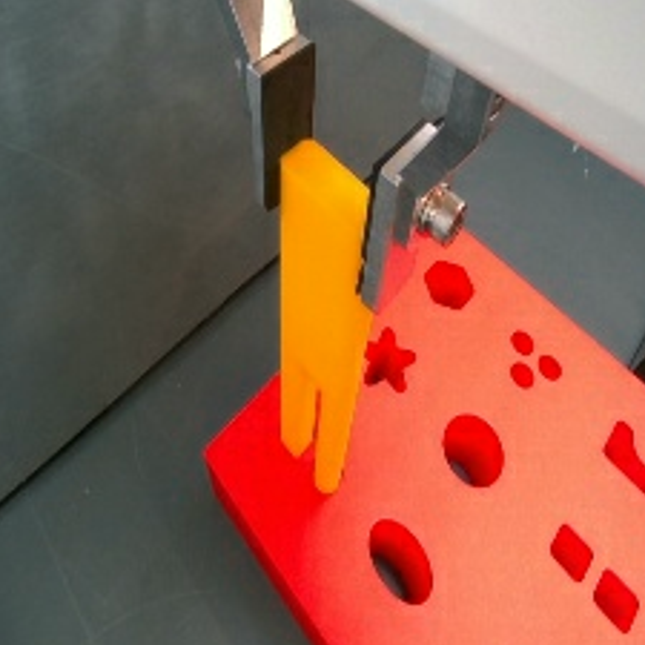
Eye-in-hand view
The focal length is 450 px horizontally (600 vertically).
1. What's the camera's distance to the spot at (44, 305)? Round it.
Somewhere near 28 cm.
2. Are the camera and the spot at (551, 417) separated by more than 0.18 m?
Yep
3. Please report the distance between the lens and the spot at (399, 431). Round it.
The depth is 27 cm.
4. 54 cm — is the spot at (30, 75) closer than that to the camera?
Yep
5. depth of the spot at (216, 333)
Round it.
Roughly 36 cm.
